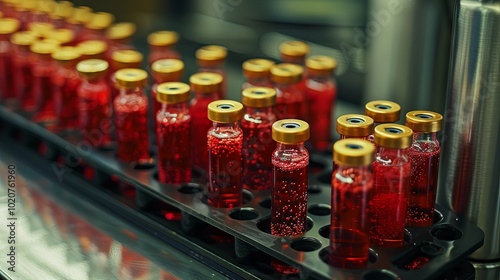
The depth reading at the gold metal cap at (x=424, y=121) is thirty-one centimetres.
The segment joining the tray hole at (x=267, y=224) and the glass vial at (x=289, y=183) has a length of two centimetres.
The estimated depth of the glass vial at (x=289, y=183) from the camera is thirty-two centimetres.
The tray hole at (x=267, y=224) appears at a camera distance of thirty-three centimetres.
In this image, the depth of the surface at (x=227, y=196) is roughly thirty-three centimetres.
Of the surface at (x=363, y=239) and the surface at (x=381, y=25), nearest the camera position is the surface at (x=363, y=239).
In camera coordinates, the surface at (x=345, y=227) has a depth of thirty centimetres.
